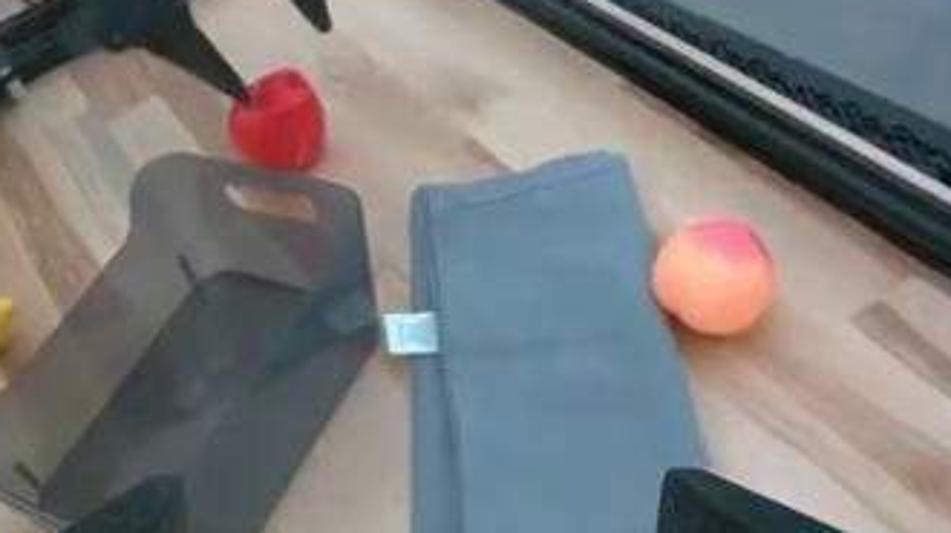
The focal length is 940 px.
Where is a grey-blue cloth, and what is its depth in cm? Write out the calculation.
Position in the image: (554, 427)
Opposite edges: (413, 379), (675, 356)
Apparent span = √((675 − 413)² + (379 − 356)²) = 263 px
Real span ≈ 12.0 cm
Depth = focal length × real span ÷ apparent span = 940 × 12.0 ÷ 263 = 42.9 cm
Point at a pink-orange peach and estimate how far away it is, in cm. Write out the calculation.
Position in the image: (716, 269)
Opposite edges: (673, 234), (759, 319)
Apparent span = √((759 − 673)² + (319 − 234)²) = 121 px
Real span ≈ 5.3 cm
Depth = focal length × real span ÷ apparent span = 940 × 5.3 ÷ 121 = 41.2 cm
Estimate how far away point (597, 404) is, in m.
0.412
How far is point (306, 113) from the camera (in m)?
0.549
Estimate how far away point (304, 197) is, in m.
0.457
